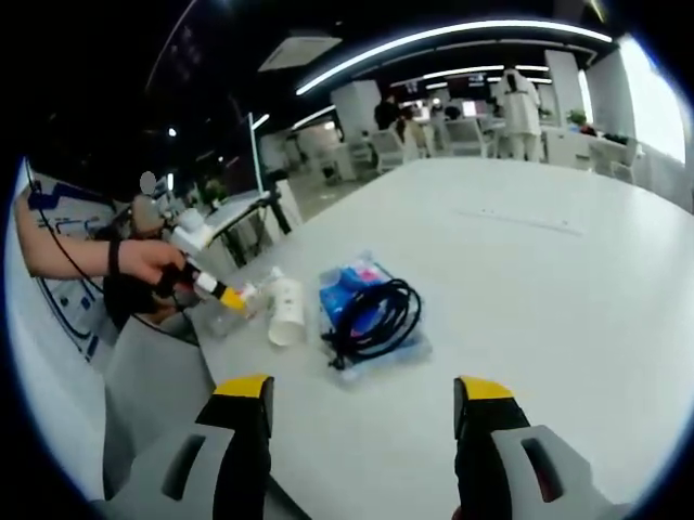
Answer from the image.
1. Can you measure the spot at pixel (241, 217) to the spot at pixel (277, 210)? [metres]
0.213 metres
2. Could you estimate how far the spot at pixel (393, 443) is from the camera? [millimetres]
167 millimetres
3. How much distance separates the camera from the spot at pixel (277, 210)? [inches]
29.3 inches
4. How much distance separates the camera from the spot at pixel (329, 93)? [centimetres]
397.0 centimetres
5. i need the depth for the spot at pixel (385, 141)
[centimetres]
240.2 centimetres
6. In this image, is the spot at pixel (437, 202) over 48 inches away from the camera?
No
